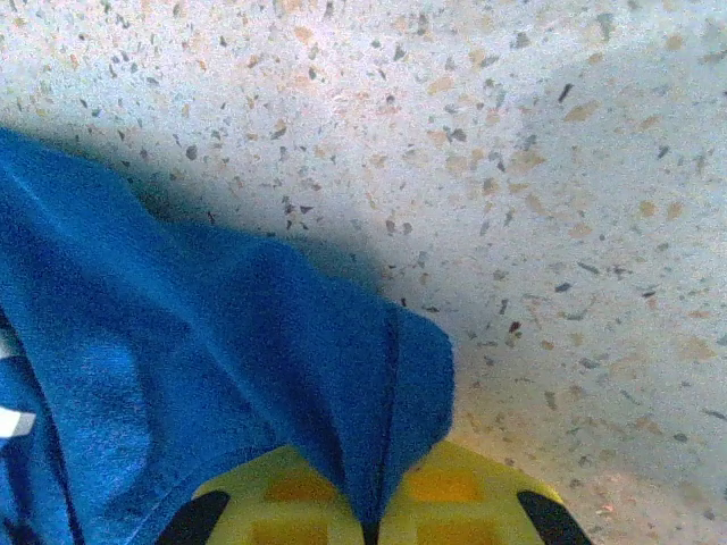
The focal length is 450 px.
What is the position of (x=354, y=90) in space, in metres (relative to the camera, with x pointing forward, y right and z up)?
(0.078, -0.002, 0.033)

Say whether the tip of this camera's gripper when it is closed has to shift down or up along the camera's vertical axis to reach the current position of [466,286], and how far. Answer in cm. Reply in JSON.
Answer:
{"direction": "up", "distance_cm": 3.3}

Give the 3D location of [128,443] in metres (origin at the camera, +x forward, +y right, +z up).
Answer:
(0.120, -0.065, -0.045)

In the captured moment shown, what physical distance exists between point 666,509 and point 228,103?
0.109 m

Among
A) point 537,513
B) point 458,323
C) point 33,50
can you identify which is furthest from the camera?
point 33,50

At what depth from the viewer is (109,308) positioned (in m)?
0.111

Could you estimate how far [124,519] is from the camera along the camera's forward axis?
12.4cm

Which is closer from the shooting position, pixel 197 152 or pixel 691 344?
pixel 691 344

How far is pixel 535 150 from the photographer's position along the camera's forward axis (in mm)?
68

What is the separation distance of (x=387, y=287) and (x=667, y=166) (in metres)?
0.048

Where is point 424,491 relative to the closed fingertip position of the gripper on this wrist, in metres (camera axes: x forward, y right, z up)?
(-0.021, 0.008, 0.000)

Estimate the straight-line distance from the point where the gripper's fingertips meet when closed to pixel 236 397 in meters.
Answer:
0.034

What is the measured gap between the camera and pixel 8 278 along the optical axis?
0.115 metres

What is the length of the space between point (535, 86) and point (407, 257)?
3.5cm

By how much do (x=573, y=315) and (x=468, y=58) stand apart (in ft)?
0.145

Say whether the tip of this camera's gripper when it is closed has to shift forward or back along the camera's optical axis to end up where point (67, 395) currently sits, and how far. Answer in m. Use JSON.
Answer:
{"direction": "forward", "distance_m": 0.029}

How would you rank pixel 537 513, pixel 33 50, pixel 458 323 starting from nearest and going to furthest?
1. pixel 537 513
2. pixel 458 323
3. pixel 33 50

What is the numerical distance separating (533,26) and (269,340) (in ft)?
0.226

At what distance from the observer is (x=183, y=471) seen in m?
0.116

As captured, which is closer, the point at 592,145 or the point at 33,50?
the point at 592,145

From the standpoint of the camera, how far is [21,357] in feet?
0.420

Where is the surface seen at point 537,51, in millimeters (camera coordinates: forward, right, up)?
(64, 25, 33)

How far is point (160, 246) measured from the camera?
9.5 centimetres

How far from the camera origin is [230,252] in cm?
9.2

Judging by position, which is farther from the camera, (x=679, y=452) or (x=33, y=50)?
(x=33, y=50)

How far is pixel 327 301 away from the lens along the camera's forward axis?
83mm
